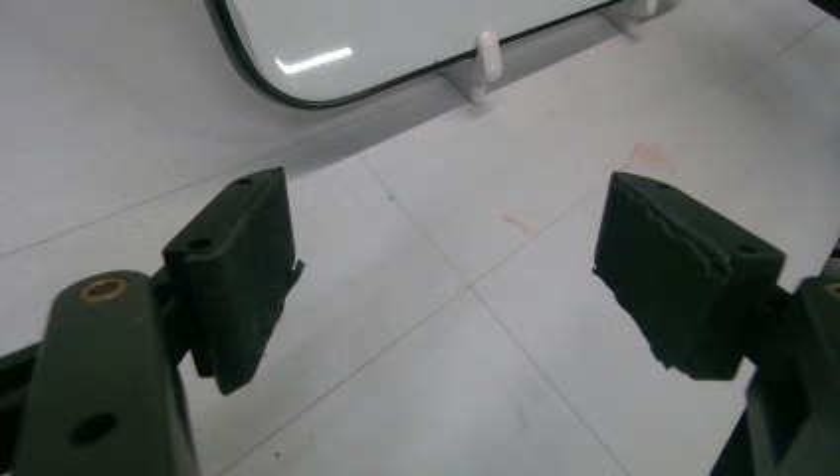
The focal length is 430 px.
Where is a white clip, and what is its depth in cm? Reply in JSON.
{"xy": [470, 74], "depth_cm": 21.7}
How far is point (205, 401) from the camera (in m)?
0.127
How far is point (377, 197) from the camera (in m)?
0.183
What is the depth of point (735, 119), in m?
0.302
